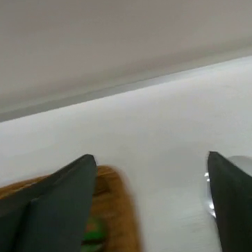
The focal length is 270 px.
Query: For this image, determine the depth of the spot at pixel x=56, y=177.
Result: 11.1 cm
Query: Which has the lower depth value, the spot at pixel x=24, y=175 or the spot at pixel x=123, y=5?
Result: the spot at pixel x=123, y=5
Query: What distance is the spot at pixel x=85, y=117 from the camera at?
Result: 48.4 cm
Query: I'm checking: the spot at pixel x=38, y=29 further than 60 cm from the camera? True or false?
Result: false
